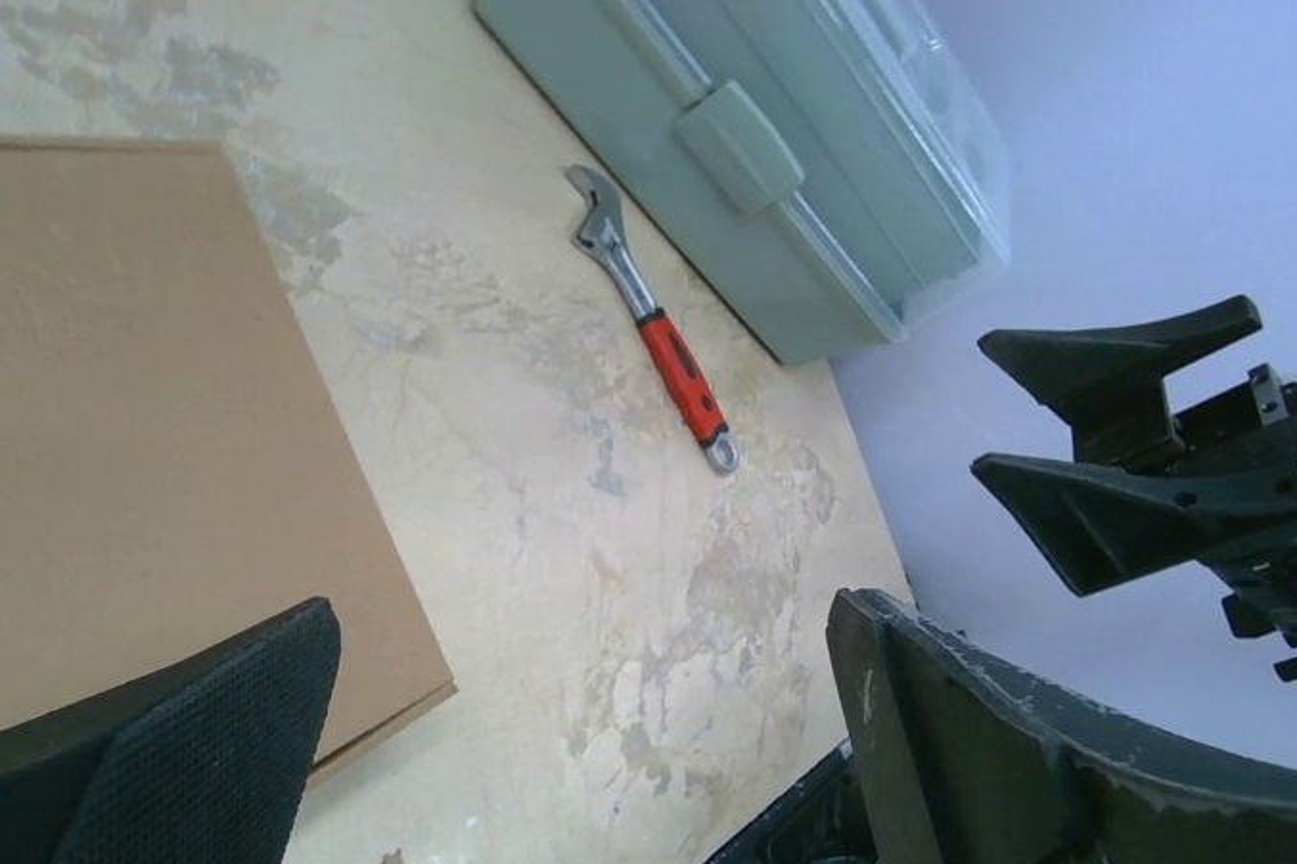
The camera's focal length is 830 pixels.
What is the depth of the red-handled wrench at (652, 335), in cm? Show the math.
Physical span ≈ 25.4 cm
Opposite edges: (571, 166), (717, 470)
Apparent span = √((717 - 571)² + (470 - 166)²) = 337 px
Depth = focal length × physical span / apparent span = 830 × 25.4 / 337 = 62.6 cm
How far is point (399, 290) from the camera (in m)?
0.48
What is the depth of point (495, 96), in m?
0.59
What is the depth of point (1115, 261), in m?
0.70
